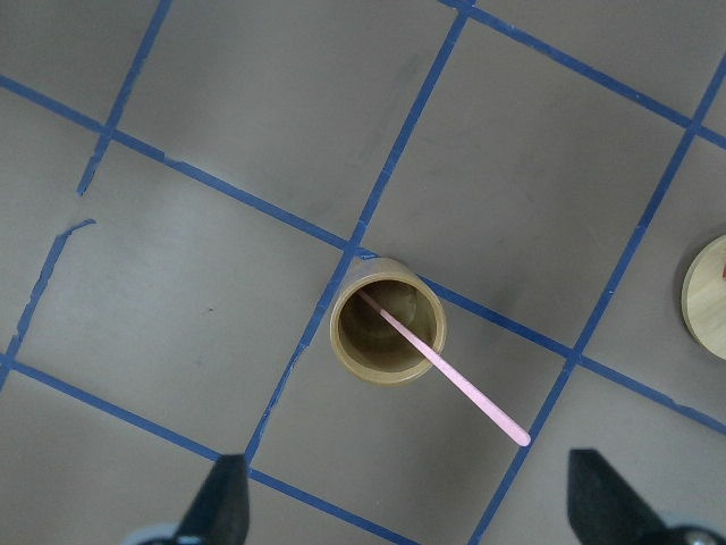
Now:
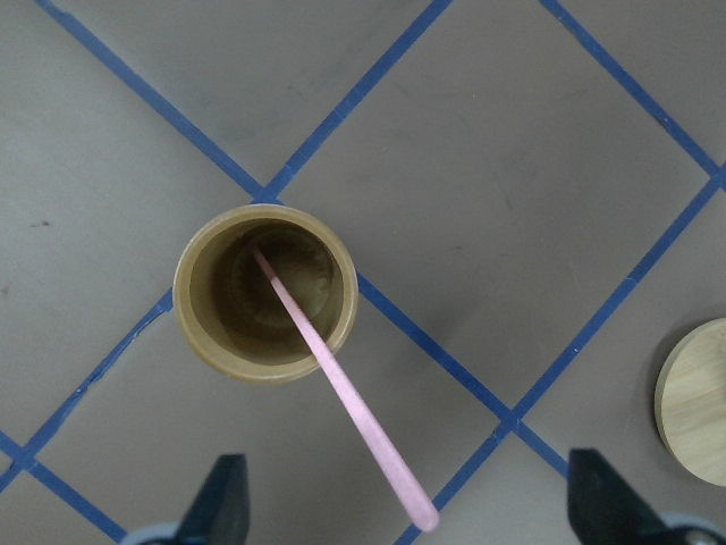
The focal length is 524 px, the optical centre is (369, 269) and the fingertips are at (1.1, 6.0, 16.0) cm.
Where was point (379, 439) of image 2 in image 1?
[482, 399]
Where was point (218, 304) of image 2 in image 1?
[350, 337]
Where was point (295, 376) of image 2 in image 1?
[419, 374]
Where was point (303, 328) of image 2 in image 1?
[414, 342]
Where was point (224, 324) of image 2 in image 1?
[358, 349]
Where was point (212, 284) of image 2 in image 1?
[343, 325]
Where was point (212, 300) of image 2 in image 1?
[346, 335]
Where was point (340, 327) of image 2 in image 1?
[439, 335]
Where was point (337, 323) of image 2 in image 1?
[436, 333]
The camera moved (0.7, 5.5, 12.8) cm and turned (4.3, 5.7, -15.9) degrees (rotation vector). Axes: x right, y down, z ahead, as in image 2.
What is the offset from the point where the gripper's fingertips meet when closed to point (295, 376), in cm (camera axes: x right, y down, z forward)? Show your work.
Same point in image 1: (419, 374)
Lens distortion: small
Without the rotation = (419, 374) rotated by (-4.3, -5.7, 15.9) degrees = (331, 418)
Disparity in y = 418 - 376 = 42 px
Pixels from centre = 418 - 269 = 149 px
Depth = (focal length * move down - pixels from centre * move ahead) / disparity = (524 * 5.5 - 149 * 12.8) / 42 = (2882 - 1907.2) / 42 = 974.8 / 42 = 23.2 cm
Right of the camera = (x - centre x) * depth / focal length = (295 - 369) * 23.2 / 524 = -3.3 cm
Down from the camera = (y - centre y) * depth / focal length = (376 - 269) * 23.2 / 524 = 4.7 cm
Offset = (right, down, depth) - fingertips = (-3.3, 4.7, 23.2) - (1.1, 6.0, 16.0) = (-4.4, -1.3, 7.2) cm
Between the fingers? no
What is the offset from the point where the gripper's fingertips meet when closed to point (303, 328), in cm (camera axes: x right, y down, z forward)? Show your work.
Same point in image 1: (414, 342)
Lens distortion: small
Without the rotation = (414, 342) rotated by (-4.3, -5.7, 15.9) degrees = (335, 384)
Disparity in y = 384 - 328 = 56 px
Pixels from centre = 384 - 269 = 115 px
Depth = (focal length * move down - pixels from centre * move ahead) / disparity = (524 * 5.5 - 115 * 12.8) / 56 = (2882 - 1472) / 56 = 1410 / 56 = 25.2 cm
Right of the camera = (x - centre x) * depth / focal length = (303 - 369) * 25.2 / 524 = -3.2 cm
Down from the camera = (y - centre y) * depth / focal length = (328 - 269) * 25.2 / 524 = 2.8 cm
Offset = (right, down, depth) - fingertips = (-3.2, 2.8, 25.2) - (1.1, 6.0, 16.0) = (-4.3, -3.2, 9.2) cm
Between the fingers? no
